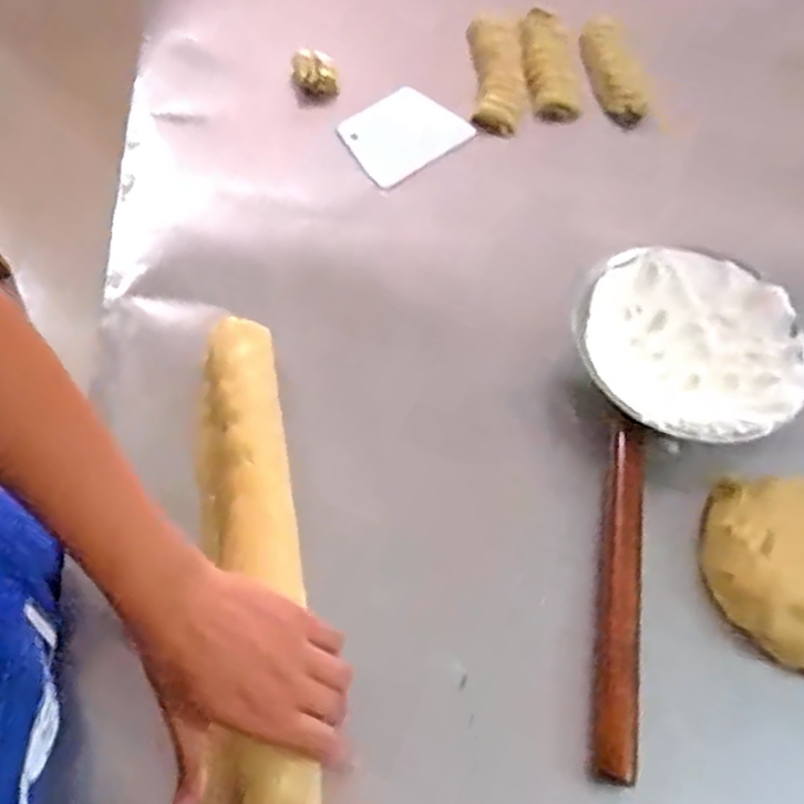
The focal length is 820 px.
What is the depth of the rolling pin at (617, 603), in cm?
61.6
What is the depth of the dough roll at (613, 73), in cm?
91.3
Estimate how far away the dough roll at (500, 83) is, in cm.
90.1
